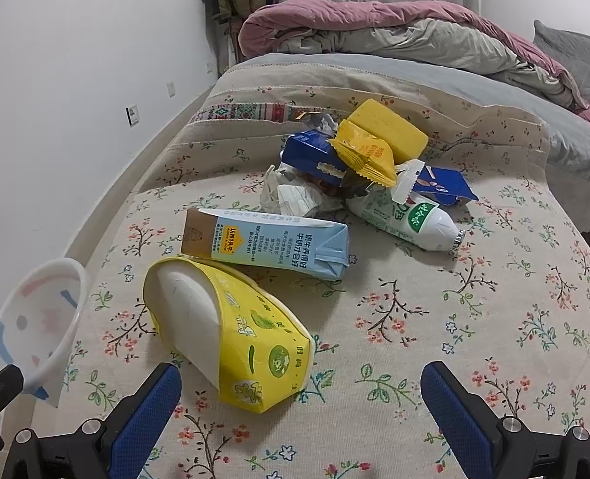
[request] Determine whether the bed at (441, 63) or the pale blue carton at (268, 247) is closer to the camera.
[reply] Pretty sure it's the pale blue carton.
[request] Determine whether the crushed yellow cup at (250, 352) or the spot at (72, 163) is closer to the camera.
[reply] Pretty sure it's the crushed yellow cup at (250, 352).
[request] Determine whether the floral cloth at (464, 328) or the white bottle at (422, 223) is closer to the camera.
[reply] Pretty sure it's the floral cloth.
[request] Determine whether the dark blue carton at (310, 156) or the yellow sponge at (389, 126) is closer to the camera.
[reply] Pretty sure it's the dark blue carton.
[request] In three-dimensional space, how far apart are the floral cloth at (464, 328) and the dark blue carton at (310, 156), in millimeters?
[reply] Somewhere around 180 mm.
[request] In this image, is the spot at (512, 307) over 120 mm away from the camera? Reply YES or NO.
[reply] YES
